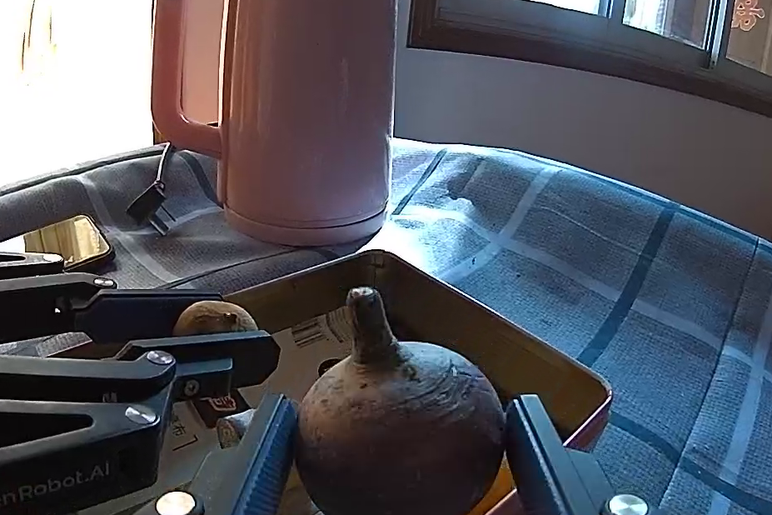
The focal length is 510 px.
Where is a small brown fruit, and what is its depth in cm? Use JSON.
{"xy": [398, 449], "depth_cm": 9.7}
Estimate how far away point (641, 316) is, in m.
0.31
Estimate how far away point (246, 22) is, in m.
0.32
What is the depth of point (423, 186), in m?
0.44
